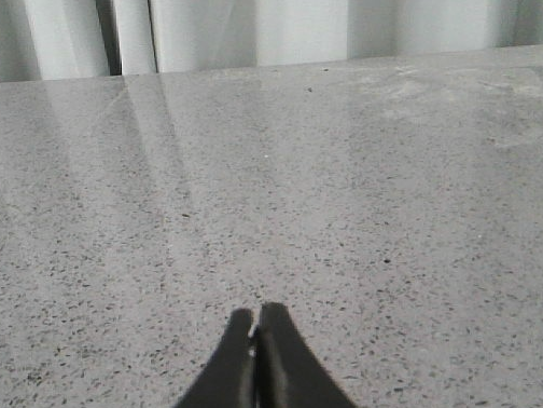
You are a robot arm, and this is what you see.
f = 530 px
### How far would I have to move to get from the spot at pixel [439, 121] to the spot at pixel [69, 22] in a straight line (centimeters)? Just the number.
43.7

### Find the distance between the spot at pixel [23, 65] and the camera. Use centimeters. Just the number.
68.5

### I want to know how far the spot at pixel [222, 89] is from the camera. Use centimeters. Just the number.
56.2

